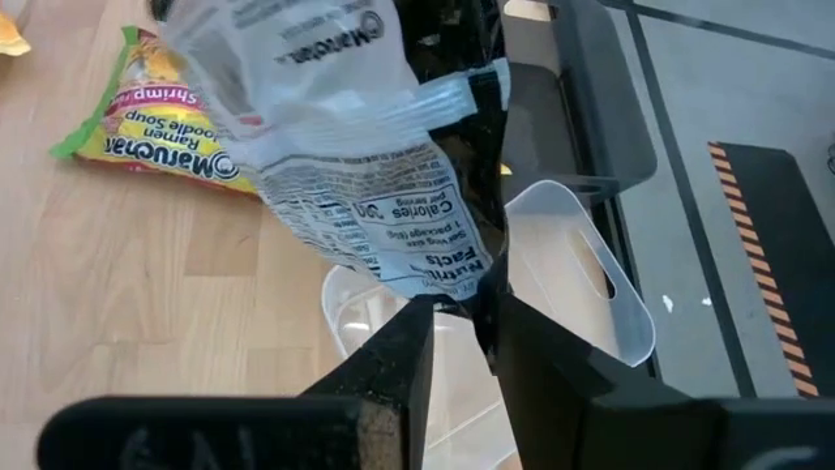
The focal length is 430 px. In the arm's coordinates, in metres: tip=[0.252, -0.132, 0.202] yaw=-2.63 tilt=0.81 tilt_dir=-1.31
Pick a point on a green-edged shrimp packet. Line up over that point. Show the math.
Green-edged shrimp packet: pixel (158, 145)
Where the gripper would land: (459, 311)
Offset right in the image: about -0.150 m
Offset up in the image: about 0.148 m
Image right, in the arm's axes = (cos(yaw), sin(yaw)) = (cos(-2.63), sin(-2.63)) = (-0.872, -0.490)
Image up, in the arm's axes = (-sin(yaw), cos(yaw)) = (0.490, -0.872)
Move = offset right * image right + offset up * image up = -0.150 * (-0.872, -0.490) + 0.148 * (0.490, -0.872) = (0.203, -0.056) m
Target = tip + move = (0.252, -0.132) + (0.203, -0.056) = (0.455, -0.188) m
Length of the move = sqrt(0.203^2 + (-0.056)^2) = 0.211 m
Lined up before the move (within 0.02 m)? 0.211 >= 0.02, so no
